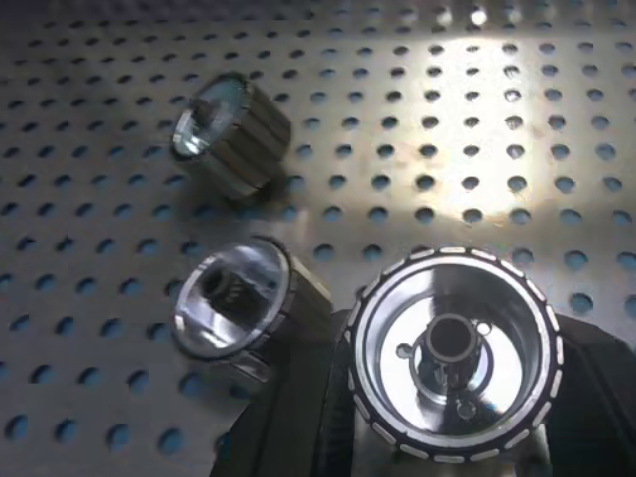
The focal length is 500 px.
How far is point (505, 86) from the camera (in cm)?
19.5
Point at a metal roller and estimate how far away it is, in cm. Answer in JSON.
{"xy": [232, 134], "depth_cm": 15.6}
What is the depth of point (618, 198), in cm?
16.0
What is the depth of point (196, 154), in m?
0.16
